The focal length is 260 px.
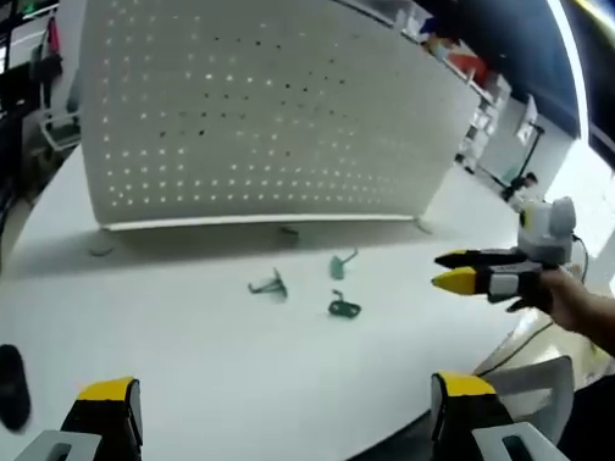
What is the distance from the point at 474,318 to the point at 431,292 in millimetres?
115

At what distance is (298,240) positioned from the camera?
1.420 feet

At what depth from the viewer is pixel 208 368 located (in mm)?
225

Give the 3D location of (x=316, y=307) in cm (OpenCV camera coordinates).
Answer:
(1.3, 10.2, 33.2)

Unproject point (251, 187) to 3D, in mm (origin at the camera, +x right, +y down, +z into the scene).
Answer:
(-85, -68, 395)

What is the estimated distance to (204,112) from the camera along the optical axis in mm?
288

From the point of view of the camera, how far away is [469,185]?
132.8cm

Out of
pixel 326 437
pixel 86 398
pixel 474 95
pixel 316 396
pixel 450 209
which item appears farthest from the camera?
pixel 450 209

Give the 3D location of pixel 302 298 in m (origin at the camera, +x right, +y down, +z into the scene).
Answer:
(-0.007, 0.090, 0.339)

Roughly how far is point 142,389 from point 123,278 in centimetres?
15.3

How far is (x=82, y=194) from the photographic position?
0.364m

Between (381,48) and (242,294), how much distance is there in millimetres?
410

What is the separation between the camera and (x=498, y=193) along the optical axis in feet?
5.642

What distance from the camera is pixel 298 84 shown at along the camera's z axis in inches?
12.31

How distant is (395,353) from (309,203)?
0.946ft

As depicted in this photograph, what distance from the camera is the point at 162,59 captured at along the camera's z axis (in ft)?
0.714

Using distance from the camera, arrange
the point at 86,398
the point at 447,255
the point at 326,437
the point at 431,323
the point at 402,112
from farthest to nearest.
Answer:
the point at 402,112, the point at 431,323, the point at 447,255, the point at 326,437, the point at 86,398

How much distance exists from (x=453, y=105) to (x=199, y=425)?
0.658m

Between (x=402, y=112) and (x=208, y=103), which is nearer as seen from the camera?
(x=208, y=103)

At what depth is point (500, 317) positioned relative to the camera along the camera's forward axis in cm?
44.2

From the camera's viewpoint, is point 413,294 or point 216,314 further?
point 413,294

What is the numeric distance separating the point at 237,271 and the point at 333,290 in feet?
0.457
